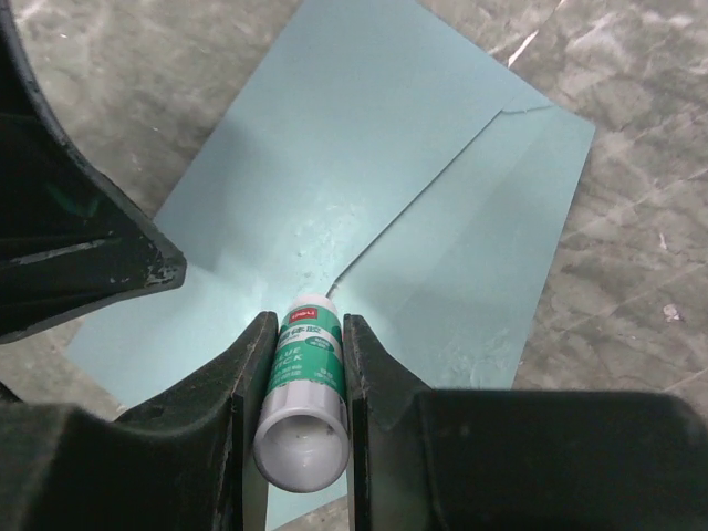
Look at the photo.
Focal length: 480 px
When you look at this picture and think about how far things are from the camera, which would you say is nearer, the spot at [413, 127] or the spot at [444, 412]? the spot at [444, 412]
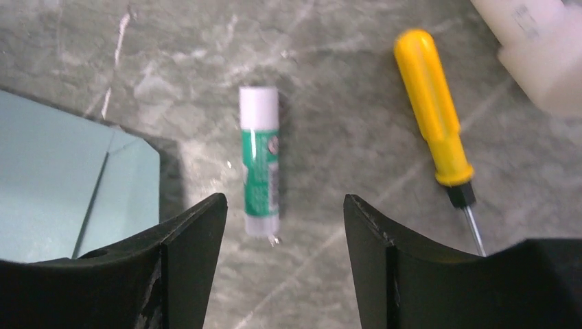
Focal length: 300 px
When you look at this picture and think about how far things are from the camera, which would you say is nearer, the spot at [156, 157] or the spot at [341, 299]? the spot at [156, 157]
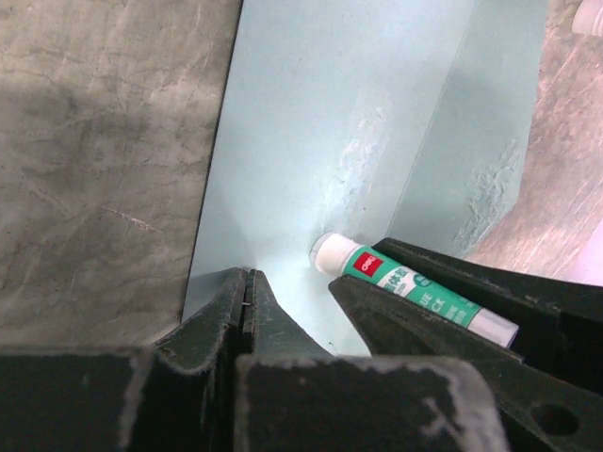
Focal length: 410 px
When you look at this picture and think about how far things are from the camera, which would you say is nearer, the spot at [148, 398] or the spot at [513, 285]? the spot at [148, 398]
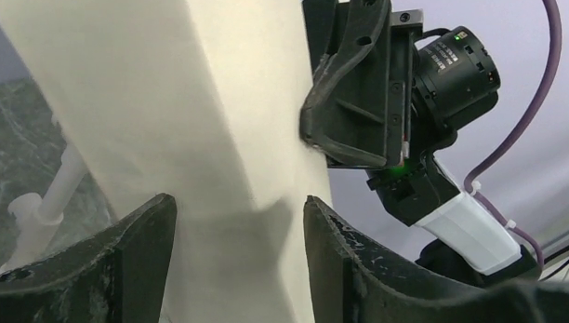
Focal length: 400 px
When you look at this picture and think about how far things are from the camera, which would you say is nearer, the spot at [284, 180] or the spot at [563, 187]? the spot at [284, 180]
